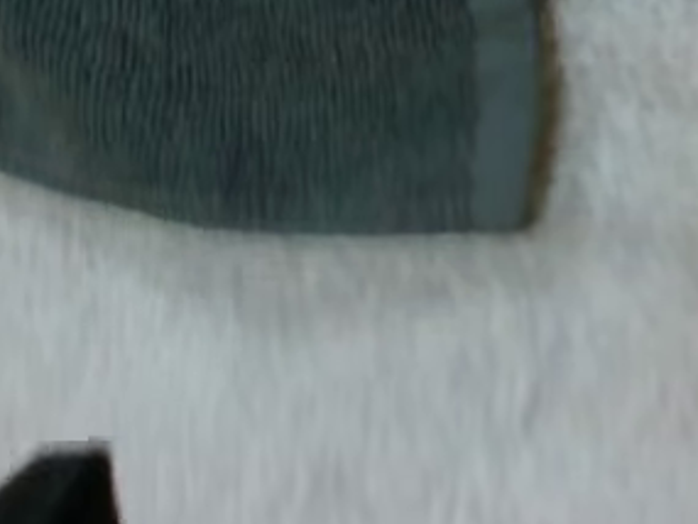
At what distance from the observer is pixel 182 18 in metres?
0.29

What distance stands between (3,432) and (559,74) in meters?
0.15

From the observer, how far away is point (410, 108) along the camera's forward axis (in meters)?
0.27

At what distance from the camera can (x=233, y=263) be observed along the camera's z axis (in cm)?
30.3

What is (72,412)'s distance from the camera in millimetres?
328

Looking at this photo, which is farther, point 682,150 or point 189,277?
point 189,277

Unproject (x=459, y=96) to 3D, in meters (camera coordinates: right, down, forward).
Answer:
(0.020, -0.030, 0.266)

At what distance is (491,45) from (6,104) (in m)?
0.11

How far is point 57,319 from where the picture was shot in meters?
0.33

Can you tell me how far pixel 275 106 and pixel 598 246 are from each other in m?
0.07

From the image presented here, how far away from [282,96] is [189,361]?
63 mm

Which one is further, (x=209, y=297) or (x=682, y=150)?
(x=209, y=297)

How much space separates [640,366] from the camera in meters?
0.26

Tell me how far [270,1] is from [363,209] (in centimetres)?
4.3

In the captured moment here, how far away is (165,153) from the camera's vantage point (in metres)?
0.29

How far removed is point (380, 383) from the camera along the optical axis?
288 mm

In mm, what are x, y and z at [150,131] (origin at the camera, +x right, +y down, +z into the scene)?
(-39, -26, 295)

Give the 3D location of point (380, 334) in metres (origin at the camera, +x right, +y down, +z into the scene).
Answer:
(0.006, 0.014, 0.287)

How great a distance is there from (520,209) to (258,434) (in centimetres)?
7.7

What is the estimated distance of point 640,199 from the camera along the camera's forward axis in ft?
0.85
